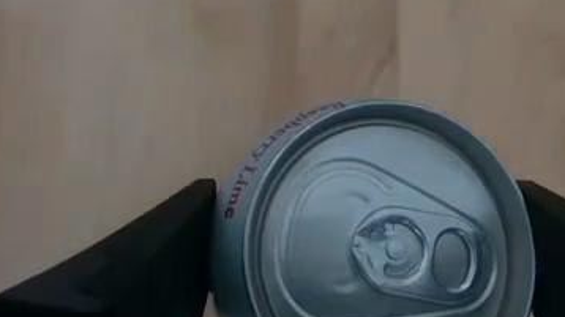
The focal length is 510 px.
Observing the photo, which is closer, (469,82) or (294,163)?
(294,163)

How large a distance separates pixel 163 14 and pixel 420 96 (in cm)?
12.1

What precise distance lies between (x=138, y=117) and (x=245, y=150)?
46 mm

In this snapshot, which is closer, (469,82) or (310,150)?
(310,150)

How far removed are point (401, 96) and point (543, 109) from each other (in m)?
0.07

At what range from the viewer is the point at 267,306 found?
8.9 centimetres

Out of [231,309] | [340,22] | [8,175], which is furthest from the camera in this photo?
[340,22]

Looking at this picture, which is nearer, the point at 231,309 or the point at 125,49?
the point at 231,309

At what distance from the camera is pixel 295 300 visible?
89mm

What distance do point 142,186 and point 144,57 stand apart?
0.06m

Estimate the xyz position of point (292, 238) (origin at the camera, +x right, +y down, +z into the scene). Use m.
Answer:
(0.002, 0.014, 0.091)

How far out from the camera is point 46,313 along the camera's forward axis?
0.05 m

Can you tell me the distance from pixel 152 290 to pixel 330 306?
0.03 m

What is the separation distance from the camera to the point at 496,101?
234mm

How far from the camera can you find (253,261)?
9.0 cm

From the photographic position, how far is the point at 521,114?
0.23m

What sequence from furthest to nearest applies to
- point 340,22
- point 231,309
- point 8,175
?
point 340,22, point 8,175, point 231,309

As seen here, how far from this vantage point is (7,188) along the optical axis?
0.21 metres

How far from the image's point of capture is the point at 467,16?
0.24m

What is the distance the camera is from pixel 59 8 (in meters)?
0.22

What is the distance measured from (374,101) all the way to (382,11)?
0.15 m

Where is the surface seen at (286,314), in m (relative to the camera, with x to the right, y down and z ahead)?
(0.001, 0.026, 0.088)

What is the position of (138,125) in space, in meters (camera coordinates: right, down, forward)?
(-0.059, -0.014, 0.217)
